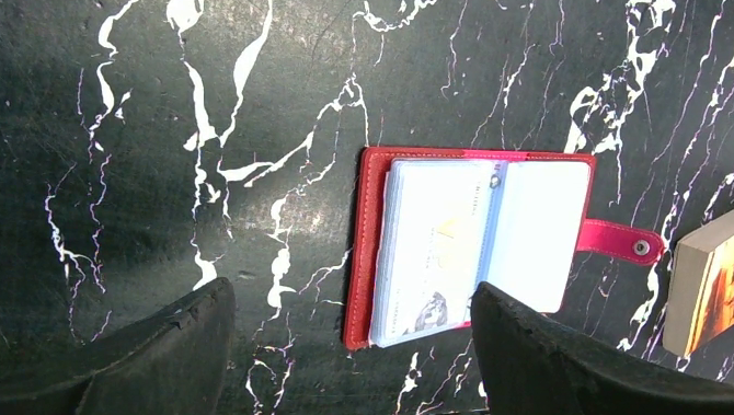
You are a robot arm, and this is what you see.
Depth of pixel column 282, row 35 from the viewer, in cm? 19 cm.
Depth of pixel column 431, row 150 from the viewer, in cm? 23 cm.
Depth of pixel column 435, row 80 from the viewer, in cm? 23 cm.
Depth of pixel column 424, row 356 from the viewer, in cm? 27 cm.
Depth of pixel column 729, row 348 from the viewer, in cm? 48 cm.
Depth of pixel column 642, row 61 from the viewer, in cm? 29 cm.
